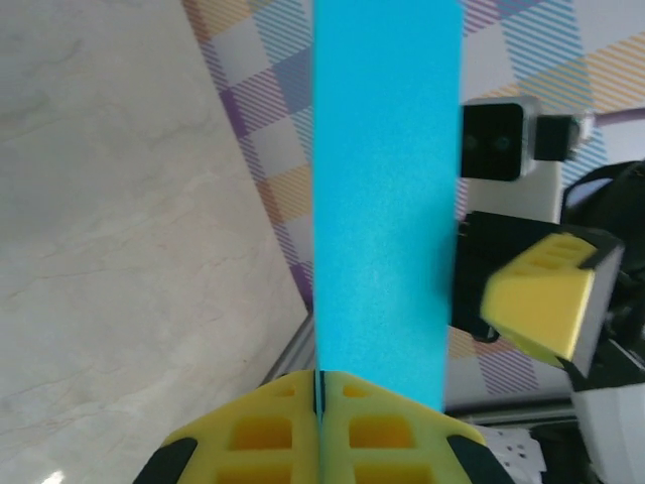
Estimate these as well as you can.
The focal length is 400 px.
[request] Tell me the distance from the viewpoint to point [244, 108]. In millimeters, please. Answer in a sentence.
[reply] It's 727 mm away.
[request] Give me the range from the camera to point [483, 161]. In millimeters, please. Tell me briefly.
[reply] Depth: 217 mm.
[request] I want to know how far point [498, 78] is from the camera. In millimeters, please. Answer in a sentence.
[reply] The camera is 586 mm from point [498, 78].
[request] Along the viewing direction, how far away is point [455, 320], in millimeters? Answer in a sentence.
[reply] It's 224 mm away.
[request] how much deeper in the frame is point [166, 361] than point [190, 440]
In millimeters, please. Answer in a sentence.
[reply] It's 346 mm farther away.
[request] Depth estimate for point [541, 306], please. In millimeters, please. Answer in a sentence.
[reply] I'd say 140 mm.
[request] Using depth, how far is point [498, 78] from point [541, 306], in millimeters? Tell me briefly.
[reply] About 555 mm apart.
